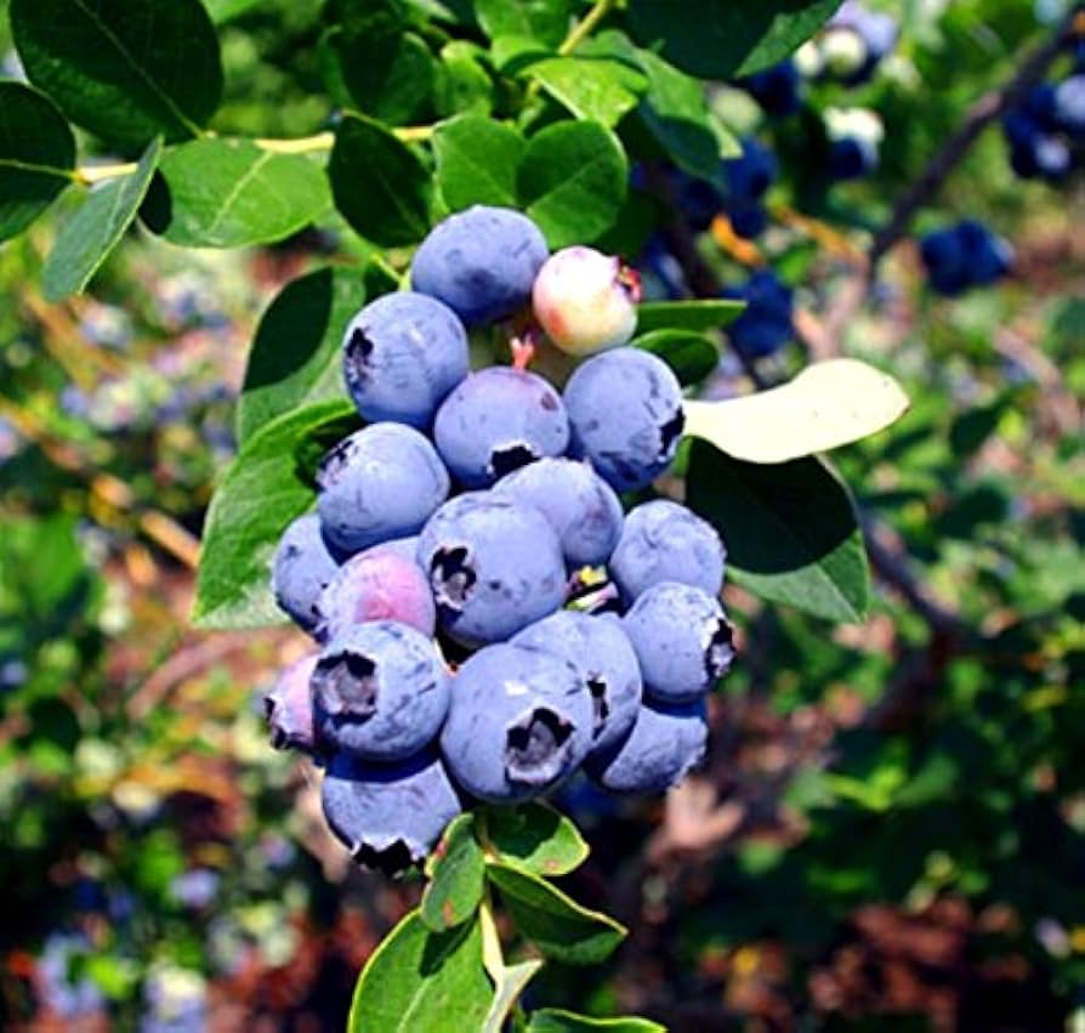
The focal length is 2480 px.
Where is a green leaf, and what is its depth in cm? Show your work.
Position in the image: (259, 516)
Opposite edges: (210, 625), (319, 402)
Apparent size = √((319 - 210)² + (625 - 402)²) = 248 px
Actual size ≈ 2.7 cm
Distance from the camera = focal length · actual size / apparent size = 2480 · 2.7 / 248 = 27.0 cm
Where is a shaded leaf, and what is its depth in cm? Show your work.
Position in the image: (783, 531)
Opposite edges: (691, 450), (865, 601)
Apparent size = √((865 - 691)² + (601 - 450)²) = 230 px
Actual size ≈ 2.6 cm
Distance from the camera = focal length · actual size / apparent size = 2480 · 2.6 / 230 = 28.0 cm
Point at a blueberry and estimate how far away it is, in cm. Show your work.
Position in the image: (516, 724)
Opposite edges: (477, 795), (552, 654)
Apparent size = √((552 - 477)² + (795 - 654)²) = 160 px
Actual size ≈ 1.5 cm
Distance from the camera = focal length · actual size / apparent size = 2480 · 1.5 / 160 = 23.2 cm
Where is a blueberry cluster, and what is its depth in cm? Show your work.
Position in the image: (494, 556)
Opposite edges: (421, 857), (533, 226)
Apparent size = √((533 - 421)² + (857 - 226)²) = 641 px
Actual size ≈ 6.4 cm
Distance from the camera = focal length · actual size / apparent size = 2480 · 6.4 / 641 = 24.8 cm
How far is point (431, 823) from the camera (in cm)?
23.9
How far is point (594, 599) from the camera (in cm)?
25.9
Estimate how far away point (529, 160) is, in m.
0.277
